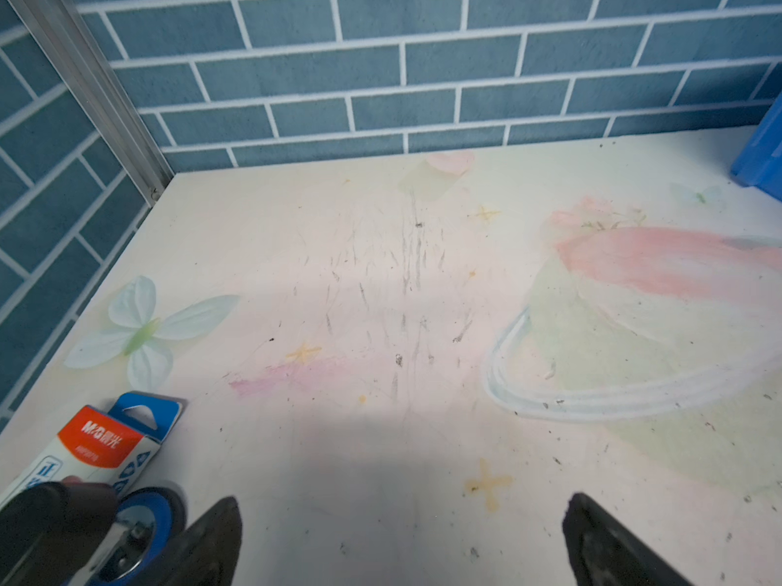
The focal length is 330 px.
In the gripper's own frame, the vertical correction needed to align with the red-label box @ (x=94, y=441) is 50 millimetres down.
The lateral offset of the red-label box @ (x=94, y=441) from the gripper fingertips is 166 millimetres to the left.
